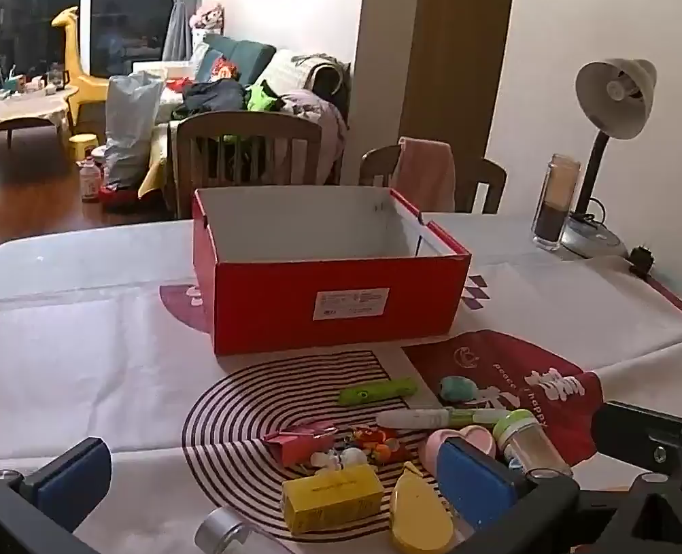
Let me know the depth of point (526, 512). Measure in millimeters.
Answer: 80 millimeters
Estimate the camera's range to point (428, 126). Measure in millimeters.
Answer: 2591 millimeters
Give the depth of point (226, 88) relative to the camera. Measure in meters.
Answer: 2.360 meters
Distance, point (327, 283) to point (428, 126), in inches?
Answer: 90.3 inches
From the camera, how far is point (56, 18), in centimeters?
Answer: 368.7 centimeters
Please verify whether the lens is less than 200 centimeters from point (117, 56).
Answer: no
